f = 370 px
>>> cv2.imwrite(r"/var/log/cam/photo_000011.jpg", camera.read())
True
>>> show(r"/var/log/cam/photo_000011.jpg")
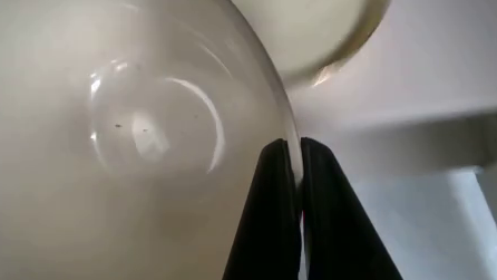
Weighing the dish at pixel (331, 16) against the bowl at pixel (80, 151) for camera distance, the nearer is the bowl.
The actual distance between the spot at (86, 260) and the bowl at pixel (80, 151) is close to 5.7 centimeters.
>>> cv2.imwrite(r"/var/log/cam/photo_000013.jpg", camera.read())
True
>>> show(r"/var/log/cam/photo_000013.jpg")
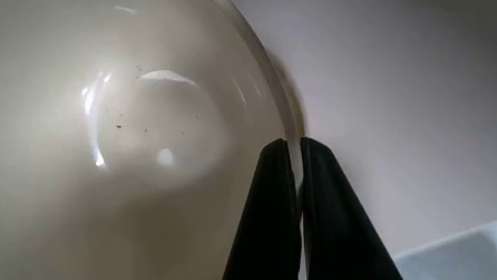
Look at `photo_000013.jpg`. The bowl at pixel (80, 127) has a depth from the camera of 19.4 centimeters.
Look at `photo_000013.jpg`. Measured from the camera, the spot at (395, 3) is 22.7 centimeters away.
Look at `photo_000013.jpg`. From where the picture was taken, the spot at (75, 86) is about 18.9 centimeters away.
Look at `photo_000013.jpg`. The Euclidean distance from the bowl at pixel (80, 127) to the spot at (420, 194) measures 18.2 centimeters.
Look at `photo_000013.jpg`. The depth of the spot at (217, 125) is 17.9 centimeters.
